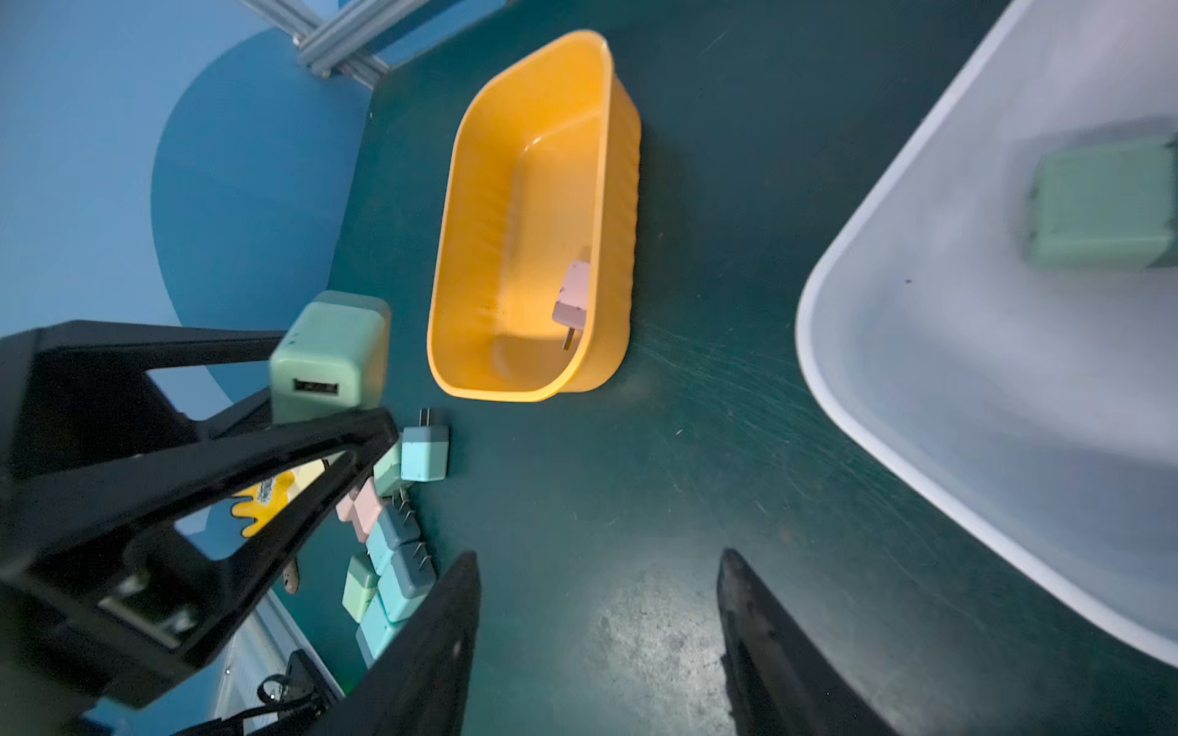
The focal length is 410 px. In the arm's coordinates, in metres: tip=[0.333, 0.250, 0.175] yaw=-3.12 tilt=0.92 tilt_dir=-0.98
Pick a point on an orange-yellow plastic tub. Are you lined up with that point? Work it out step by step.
Orange-yellow plastic tub: pixel (542, 192)
Spot straight below the gripper: (773, 522)
Gap right in the picture ≈ -0.169 m
Gap up in the picture ≈ 0.251 m
Picture right, in the arm's axes = (cos(yaw), sin(yaw)) = (cos(-3.12), sin(-3.12)) = (-1.000, -0.022)
Picture up, in the arm's axes = (-sin(yaw), cos(yaw)) = (0.022, -1.000)
Move = gap right * picture right + gap up * picture up = -0.169 * (-1.000, -0.022) + 0.251 * (0.022, -1.000) = (0.175, -0.247) m
Target = tip + move = (0.333, 0.250) + (0.175, -0.247) = (0.508, 0.003) m
Distance to move = sqrt(0.175^2 + (-0.247)^2) = 0.303 m
Lined up (within 0.02 m)? 0.303 >= 0.02, so no
